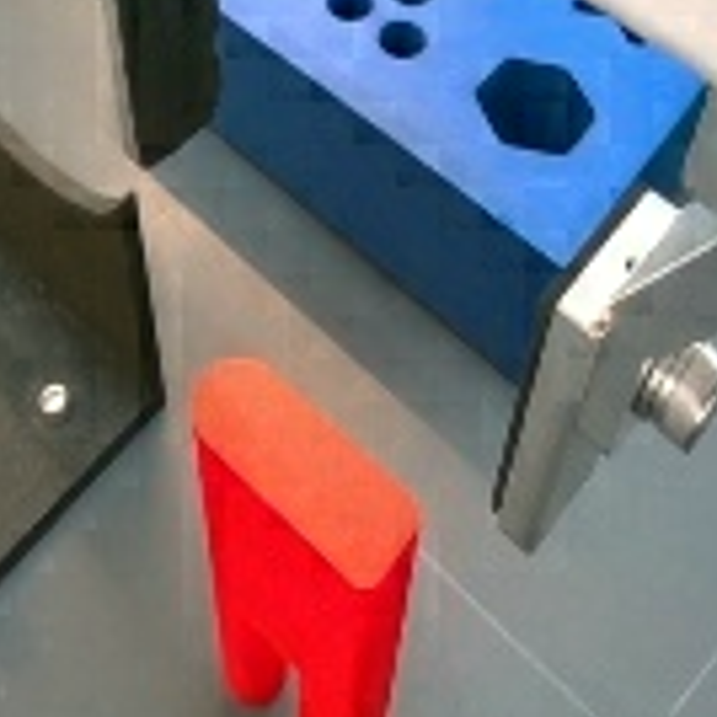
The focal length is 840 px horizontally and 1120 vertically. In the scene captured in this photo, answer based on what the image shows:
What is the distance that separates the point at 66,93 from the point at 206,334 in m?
0.131

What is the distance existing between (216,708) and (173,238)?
0.507ft

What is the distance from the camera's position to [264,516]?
17.0cm

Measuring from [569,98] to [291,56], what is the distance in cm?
10.5

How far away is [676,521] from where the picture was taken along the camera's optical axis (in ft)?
0.950

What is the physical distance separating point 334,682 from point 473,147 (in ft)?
0.539

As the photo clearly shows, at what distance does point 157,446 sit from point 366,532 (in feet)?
0.484

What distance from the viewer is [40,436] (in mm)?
282

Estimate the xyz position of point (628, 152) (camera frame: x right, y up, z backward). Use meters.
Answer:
(0.094, 0.053, -0.303)

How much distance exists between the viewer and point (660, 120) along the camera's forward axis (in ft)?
1.027

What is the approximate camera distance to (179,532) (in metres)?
0.275

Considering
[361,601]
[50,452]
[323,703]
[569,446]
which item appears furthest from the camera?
[50,452]

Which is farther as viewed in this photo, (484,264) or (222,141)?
(222,141)

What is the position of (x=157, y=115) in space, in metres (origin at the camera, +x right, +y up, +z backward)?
(-0.037, 0.033, -0.152)

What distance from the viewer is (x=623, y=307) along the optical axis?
113 mm

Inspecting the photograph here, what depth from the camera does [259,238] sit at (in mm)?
344

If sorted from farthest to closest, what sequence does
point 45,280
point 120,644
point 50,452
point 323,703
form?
point 45,280 → point 50,452 → point 120,644 → point 323,703

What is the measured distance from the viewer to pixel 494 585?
0.273 metres

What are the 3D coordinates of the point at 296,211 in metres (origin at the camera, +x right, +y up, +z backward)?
(-0.026, 0.046, -0.353)

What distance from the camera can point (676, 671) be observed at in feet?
0.861

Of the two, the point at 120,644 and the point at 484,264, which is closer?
the point at 120,644

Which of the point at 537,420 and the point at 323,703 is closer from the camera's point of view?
the point at 537,420

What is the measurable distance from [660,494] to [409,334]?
9.9cm
